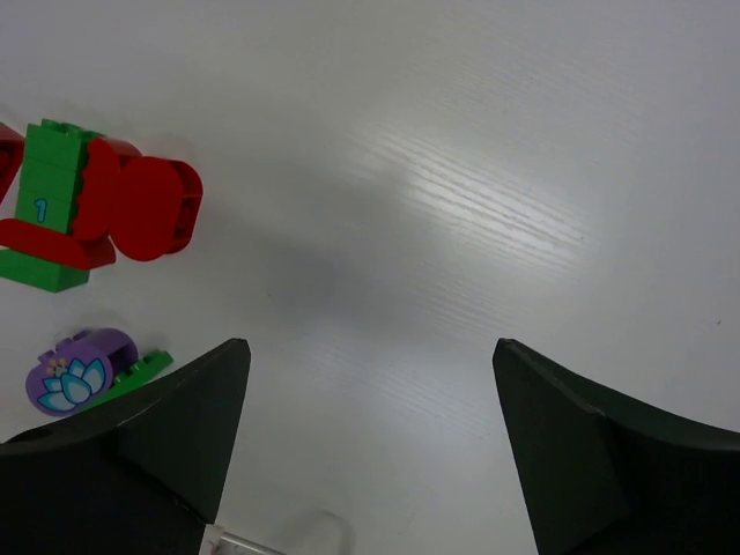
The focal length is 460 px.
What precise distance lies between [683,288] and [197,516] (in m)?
0.317

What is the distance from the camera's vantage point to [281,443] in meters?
0.331

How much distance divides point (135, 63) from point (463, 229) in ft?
0.749

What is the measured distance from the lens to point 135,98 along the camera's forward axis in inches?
11.08

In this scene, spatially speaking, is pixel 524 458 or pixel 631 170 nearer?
pixel 524 458

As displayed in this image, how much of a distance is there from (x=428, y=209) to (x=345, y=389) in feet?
0.448

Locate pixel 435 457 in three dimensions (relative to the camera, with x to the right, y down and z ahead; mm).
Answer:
(41, 127, 330)

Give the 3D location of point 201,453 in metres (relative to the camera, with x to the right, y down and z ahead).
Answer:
(-0.042, 0.041, 0.108)

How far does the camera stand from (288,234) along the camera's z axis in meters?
0.298

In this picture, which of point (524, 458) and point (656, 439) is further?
point (524, 458)

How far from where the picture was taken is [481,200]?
0.953 ft

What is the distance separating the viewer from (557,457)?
3.90 inches

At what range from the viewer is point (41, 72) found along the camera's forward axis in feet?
0.916

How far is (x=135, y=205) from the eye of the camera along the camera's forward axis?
0.869ft

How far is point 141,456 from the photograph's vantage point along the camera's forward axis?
0.263ft

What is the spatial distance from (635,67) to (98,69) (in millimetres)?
328

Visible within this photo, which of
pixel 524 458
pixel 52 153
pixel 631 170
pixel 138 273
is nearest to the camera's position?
pixel 524 458

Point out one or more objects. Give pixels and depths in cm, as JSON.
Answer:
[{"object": "group", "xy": [145, 211], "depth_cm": 26.5}, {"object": "green brick", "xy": [52, 202], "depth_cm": 26.6}]
